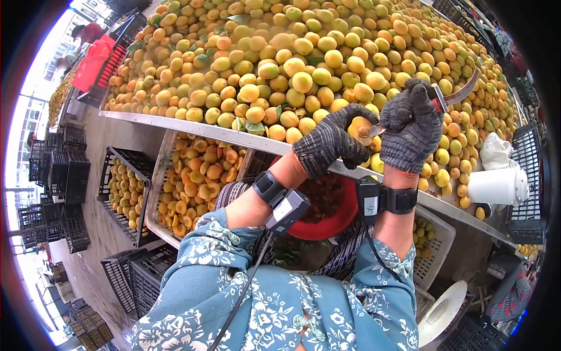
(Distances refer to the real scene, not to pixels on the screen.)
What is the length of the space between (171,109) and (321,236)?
56.6 centimetres

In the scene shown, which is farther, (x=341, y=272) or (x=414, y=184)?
(x=341, y=272)

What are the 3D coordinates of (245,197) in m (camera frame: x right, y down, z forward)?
(-0.052, 0.018, 0.279)

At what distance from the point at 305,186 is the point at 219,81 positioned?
0.48 m

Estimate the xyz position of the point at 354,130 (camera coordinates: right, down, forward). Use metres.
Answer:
(0.111, -0.083, 0.241)

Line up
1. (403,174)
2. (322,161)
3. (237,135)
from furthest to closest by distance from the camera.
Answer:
(237,135) > (322,161) > (403,174)

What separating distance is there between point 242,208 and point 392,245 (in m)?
0.24

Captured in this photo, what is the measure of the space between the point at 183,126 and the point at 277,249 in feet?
2.08

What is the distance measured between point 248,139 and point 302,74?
0.17 m

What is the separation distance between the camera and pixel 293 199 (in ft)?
0.79

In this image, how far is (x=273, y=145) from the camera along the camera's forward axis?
0.33 metres

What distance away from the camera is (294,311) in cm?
18.4

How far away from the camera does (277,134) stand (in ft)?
1.16

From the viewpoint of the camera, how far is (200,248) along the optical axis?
0.746ft

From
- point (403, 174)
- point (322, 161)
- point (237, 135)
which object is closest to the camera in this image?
point (403, 174)

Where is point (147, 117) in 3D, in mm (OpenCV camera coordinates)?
(-357, -186, 365)

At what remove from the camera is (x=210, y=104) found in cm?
37.0

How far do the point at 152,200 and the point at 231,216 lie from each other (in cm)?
52.1

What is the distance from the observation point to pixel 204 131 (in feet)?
1.14

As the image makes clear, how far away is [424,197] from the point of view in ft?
0.97

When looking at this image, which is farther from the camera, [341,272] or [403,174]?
[341,272]

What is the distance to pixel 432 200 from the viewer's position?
0.972 ft
